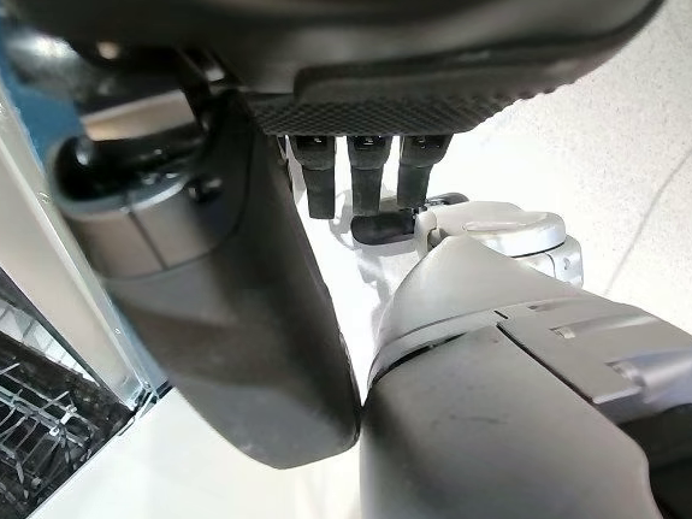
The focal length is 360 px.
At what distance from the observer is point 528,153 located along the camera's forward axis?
639 millimetres

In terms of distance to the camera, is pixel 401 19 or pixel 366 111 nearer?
pixel 401 19

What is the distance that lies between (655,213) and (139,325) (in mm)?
819

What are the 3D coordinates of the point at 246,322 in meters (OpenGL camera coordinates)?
(-0.017, -0.011, -0.061)

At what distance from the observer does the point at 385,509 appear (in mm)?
70

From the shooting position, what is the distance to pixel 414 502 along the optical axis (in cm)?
6.4

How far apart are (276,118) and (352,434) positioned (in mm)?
76

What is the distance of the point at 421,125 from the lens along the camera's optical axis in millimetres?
84

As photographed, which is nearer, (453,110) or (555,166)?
(453,110)

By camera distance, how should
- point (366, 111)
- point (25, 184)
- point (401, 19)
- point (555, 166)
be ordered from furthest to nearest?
point (555, 166) → point (25, 184) → point (366, 111) → point (401, 19)

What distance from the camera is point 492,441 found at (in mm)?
62

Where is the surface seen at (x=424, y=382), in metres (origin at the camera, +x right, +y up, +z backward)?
(0.018, -0.029, -0.083)

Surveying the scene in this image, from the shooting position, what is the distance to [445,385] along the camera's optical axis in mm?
78

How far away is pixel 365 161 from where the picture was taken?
155 mm

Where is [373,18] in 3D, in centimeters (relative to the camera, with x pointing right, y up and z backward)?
(0.4, 3.1, -4.9)

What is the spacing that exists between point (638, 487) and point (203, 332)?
0.071 metres

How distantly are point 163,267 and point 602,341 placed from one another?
9.3 cm

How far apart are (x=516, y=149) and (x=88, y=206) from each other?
27.49 inches

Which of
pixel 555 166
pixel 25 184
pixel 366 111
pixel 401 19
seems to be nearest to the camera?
pixel 401 19

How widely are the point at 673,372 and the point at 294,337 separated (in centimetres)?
7.7

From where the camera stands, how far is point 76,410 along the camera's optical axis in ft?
1.404

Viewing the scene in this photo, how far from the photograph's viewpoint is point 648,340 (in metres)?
0.081

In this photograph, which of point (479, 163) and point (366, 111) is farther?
point (479, 163)
